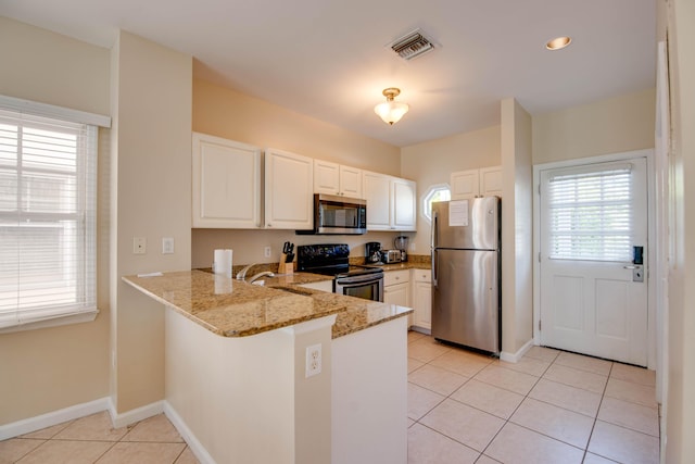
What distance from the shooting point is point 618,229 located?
310 centimetres

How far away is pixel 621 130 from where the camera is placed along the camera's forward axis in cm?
308

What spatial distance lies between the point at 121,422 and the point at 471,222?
11.2 ft

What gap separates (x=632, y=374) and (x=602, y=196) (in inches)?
67.4

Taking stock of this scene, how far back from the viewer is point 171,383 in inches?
85.2

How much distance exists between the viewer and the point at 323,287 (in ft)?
9.81

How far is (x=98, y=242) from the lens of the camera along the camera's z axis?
2.21 m

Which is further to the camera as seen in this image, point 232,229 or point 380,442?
point 232,229

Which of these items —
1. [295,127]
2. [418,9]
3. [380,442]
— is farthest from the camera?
[295,127]

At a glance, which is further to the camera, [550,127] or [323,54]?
[550,127]

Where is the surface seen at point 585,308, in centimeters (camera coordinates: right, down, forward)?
(253, 81, 329)

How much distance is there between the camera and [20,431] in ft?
6.49

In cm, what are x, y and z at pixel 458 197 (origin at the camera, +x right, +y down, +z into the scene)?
(139, -43, 386)

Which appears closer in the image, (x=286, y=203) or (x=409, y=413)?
(x=409, y=413)

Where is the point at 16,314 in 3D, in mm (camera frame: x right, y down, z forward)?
(-2058, 514, 1930)

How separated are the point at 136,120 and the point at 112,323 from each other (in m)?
1.43

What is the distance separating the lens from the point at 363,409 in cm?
138

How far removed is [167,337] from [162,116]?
1.59 metres

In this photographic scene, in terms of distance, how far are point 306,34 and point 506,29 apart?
134 centimetres

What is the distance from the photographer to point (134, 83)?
213 cm

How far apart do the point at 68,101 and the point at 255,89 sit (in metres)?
1.42

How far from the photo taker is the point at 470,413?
88.0 inches

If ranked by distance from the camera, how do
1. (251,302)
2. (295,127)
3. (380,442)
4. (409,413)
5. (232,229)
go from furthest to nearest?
(295,127), (232,229), (409,413), (380,442), (251,302)
